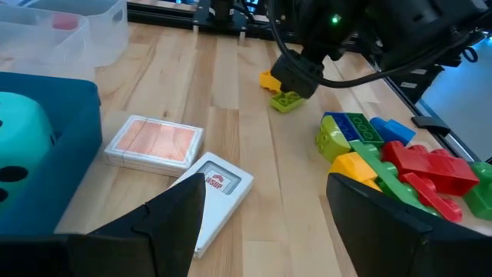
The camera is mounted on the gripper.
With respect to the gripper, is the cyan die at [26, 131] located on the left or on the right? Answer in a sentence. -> To line up with the cyan die at [26, 131], the gripper must shift left.
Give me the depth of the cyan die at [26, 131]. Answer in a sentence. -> The camera sees the cyan die at [26, 131] at a depth of 0.182 m.
